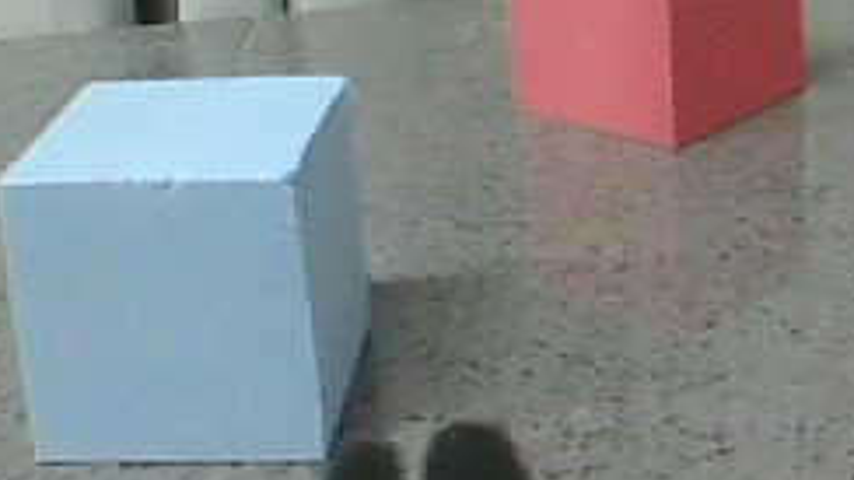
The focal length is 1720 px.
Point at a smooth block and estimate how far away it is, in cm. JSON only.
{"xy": [183, 236], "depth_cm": 32.6}
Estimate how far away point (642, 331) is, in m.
0.377
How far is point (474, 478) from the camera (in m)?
0.105
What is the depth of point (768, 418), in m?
0.337
